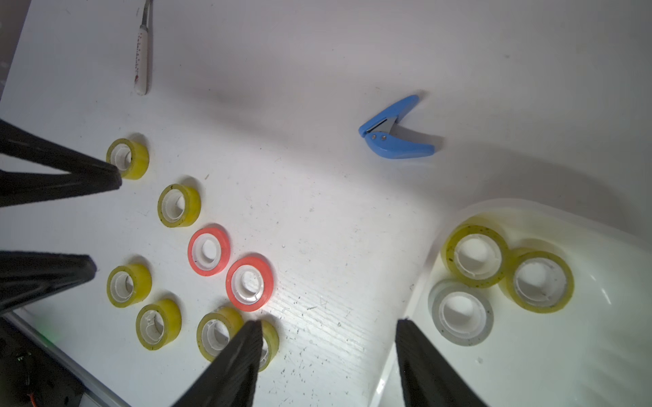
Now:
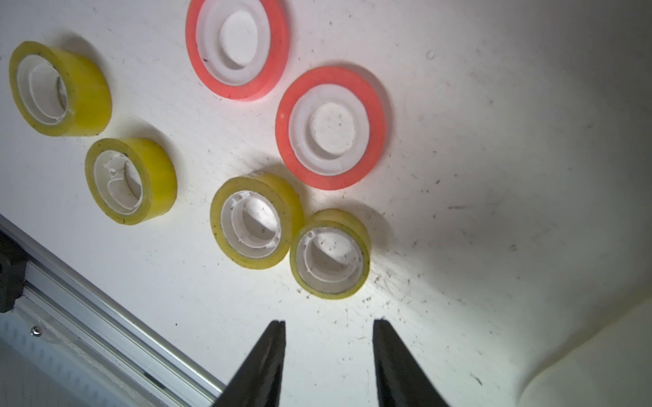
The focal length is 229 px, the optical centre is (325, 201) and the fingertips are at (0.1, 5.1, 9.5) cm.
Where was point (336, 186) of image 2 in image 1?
[254, 308]
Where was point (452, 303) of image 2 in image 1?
[323, 363]
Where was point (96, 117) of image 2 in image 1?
[144, 292]
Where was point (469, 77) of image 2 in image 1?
[299, 252]
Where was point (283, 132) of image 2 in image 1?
[229, 287]
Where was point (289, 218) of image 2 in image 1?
[233, 330]
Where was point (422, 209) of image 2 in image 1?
[296, 312]
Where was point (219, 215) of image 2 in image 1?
[201, 335]
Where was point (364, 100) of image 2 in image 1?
[260, 268]
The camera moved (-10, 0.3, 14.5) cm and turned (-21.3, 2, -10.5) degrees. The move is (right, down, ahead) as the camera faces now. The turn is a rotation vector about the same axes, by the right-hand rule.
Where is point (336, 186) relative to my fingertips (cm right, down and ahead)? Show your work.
Match in image 1: (254, 308)
Lens distortion: small
Without the rotation = (254, 308) rotated by (21.3, -2, 10.5) degrees = (242, 203)
Parallax in x = 242 - 336 = -94 px
Pixels from centre = 242 - 325 = -83 px
Depth = (focal length * move right - pixels from centre * move ahead) / parallax = (229 * (-10) - (-83) * 14.5) / (-94) = (-2290 - (-1203.5)) / (-94) = -1086.5 / (-94) = 11.6 cm
Right of the camera = (x - centre x) * depth / focal length = (336 - 325) * 11.6 / 229 = 0.6 cm
Down from the camera = (y - centre y) * depth / focal length = (186 - 201) * 11.6 / 229 = -0.8 cm
From the fingertips = (right, down, depth) - fingertips = (0.6, -0.8, 11.6) - (0.1, 5.1, 9.5) = (0.5, -5.9, 2.1) cm
Between the fingers? no
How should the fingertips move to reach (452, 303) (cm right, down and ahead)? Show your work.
Match in image 1: (323, 363)
Lens distortion: small
Without the rotation = (323, 363) rotated by (21.3, -2, 10.5) degrees = (298, 255)
Parallax in x = 298 - 452 = -154 px
Pixels from centre = 298 - 325 = -27 px
Depth = (focal length * move right - pixels from centre * move ahead) / parallax = (229 * (-10) - (-27) * 14.5) / (-154) = (-2290 - (-391.5)) / (-154) = -1898.5 / (-154) = 12.3 cm
Right of the camera ~ 6.8 cm
Down from the camera ~ 5.1 cm
From the fingertips = (right, down, depth) - fingertips = (6.8, 5.1, 12.3) - (0.1, 5.1, 9.5) = (6.7, 0.0, 2.8) cm
Between the fingers? no
